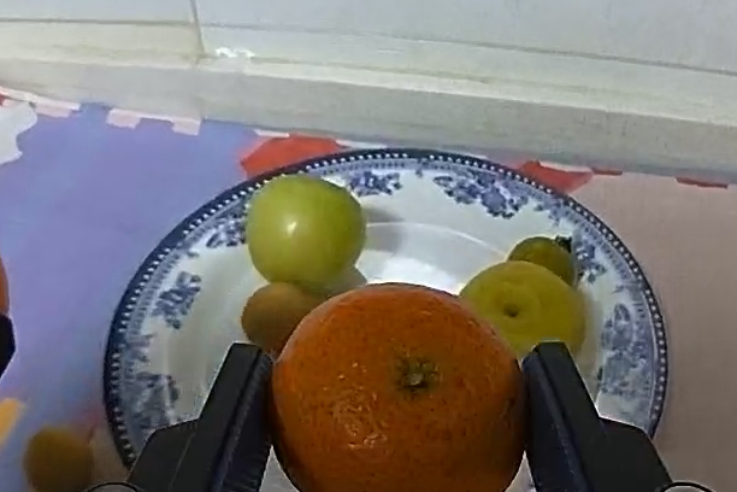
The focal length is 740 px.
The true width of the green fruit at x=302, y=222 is 4.8 cm.
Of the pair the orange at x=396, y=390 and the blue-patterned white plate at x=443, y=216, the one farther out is the blue-patterned white plate.
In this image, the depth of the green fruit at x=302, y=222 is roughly 28.8 cm.
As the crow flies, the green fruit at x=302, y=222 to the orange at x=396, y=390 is 19.1 cm.
